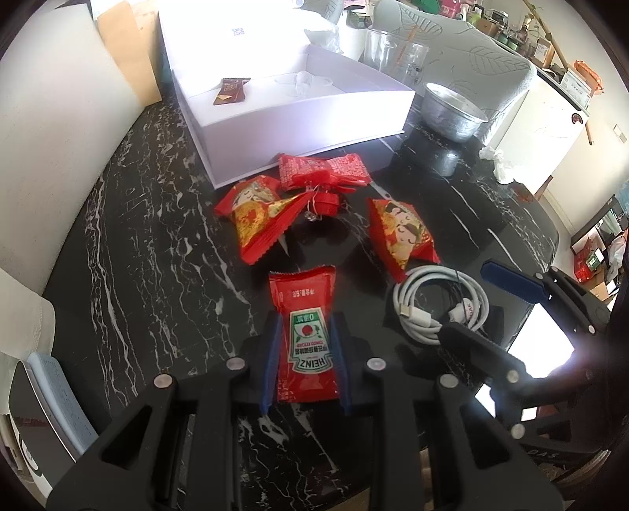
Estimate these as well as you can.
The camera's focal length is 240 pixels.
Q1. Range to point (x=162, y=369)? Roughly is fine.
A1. 4 in from the camera.

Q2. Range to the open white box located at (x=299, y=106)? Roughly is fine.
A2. 6 in from the camera.

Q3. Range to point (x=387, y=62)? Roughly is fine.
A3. 10 in from the camera.

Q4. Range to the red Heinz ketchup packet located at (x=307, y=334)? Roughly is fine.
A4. 5 in from the camera.

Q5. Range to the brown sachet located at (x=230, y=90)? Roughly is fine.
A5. 10 in from the camera.

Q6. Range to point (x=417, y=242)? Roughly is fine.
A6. 6 in from the camera.

